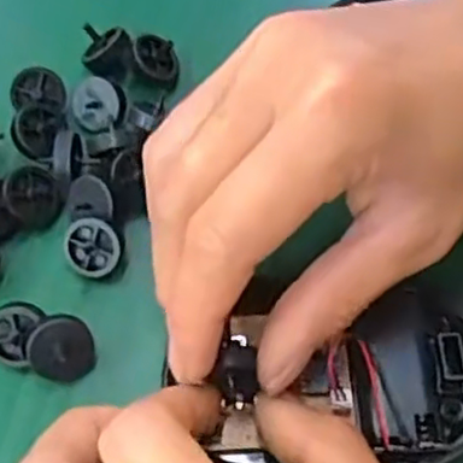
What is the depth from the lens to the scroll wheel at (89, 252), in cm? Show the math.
Edges: (93, 217), (93, 279)
True size parallel to the image plane: about 2.0 cm
Apparent size = 279 - 217 = 62 px
Focal length: about 800 px
Distance from the camera = focal length * true size / apparent size = 800 * 2.0 / 62 = 25.8 cm
